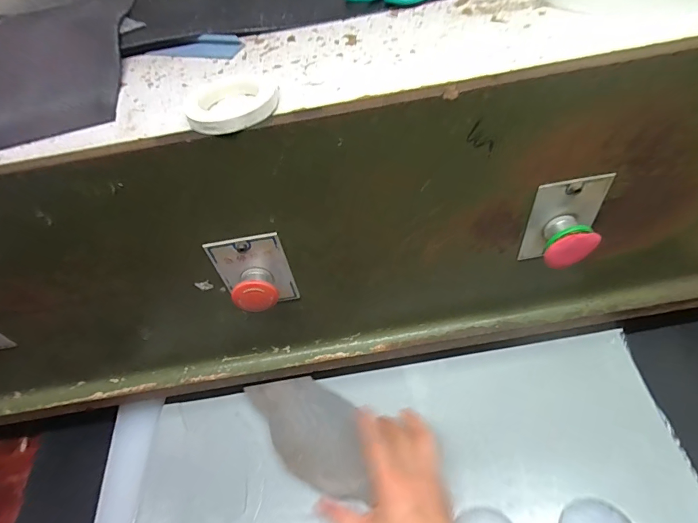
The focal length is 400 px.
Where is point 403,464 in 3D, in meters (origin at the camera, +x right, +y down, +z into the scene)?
(0.048, 0.178, 0.355)

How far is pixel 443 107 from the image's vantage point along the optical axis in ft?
0.844

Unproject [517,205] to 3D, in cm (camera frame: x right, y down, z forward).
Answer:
(13.9, -4.6, 33.2)

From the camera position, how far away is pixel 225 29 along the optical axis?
0.353 m

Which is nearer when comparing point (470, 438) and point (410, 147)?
point (410, 147)

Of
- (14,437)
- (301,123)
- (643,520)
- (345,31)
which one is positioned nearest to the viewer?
(301,123)

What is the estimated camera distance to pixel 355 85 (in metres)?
0.275

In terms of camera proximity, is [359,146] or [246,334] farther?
[246,334]

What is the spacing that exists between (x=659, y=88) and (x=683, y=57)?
20 mm

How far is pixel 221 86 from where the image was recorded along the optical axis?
280 mm

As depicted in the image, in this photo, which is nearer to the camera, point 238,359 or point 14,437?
point 238,359

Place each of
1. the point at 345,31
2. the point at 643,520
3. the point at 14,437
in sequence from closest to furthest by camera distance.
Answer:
the point at 345,31
the point at 643,520
the point at 14,437

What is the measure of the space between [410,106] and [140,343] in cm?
36.1

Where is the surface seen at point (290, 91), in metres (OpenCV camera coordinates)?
(-0.040, -0.116, 0.275)

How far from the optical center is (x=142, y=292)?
366 mm

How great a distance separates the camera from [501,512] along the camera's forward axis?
1.271ft

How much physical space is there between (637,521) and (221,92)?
0.507 meters

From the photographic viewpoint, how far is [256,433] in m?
0.457

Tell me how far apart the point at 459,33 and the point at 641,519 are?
45.3cm

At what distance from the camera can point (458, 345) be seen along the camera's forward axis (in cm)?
45.6

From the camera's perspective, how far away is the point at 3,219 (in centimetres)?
27.7

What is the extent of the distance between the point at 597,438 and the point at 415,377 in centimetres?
19.3

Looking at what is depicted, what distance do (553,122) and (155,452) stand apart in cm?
51.8
